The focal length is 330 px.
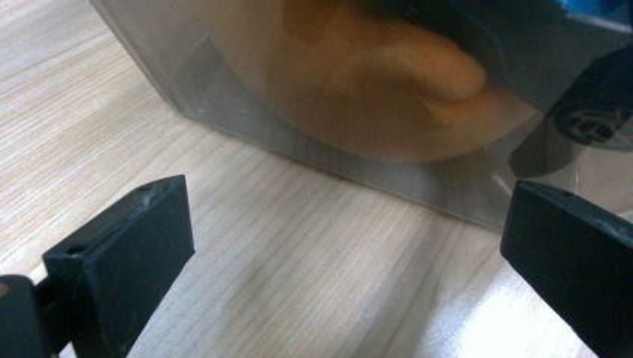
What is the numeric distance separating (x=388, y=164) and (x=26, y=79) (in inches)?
7.10

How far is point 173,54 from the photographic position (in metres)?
0.114

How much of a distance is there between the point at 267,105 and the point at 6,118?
12.9 cm

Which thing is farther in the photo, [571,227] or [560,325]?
[560,325]

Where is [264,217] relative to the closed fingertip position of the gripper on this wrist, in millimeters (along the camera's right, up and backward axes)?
(-30, -8, -18)

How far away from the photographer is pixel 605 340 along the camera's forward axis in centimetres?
6.4

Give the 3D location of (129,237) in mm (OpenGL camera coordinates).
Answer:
(-37, -12, -63)

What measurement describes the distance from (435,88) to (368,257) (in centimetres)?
6.9

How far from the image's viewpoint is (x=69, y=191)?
0.437ft

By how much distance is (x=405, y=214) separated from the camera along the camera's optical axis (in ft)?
0.440

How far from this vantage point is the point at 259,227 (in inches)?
5.08

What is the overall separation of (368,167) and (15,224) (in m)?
0.140

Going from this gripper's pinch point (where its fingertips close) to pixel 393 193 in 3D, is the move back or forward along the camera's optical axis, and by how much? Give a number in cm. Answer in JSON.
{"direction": "forward", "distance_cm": 2.3}

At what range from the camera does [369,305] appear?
4.62 inches

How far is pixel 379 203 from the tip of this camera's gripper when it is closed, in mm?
28

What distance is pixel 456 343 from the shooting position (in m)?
0.113

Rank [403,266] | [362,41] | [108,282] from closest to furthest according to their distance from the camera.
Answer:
[108,282] → [362,41] → [403,266]

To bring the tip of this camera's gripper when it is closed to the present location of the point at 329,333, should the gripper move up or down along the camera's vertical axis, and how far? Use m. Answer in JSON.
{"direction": "down", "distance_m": 0.046}

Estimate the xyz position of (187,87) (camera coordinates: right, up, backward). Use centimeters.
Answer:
(-5.1, 3.6, -12.8)

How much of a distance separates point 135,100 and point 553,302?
17.7cm

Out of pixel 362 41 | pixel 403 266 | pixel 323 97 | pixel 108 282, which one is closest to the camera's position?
pixel 108 282

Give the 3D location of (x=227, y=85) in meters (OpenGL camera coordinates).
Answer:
(-0.032, 0.034, -0.117)

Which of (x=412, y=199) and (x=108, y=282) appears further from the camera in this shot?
(x=412, y=199)

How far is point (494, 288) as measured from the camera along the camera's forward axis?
122 millimetres

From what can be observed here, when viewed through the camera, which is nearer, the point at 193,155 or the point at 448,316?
the point at 448,316

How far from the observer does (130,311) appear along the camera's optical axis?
6.5 centimetres
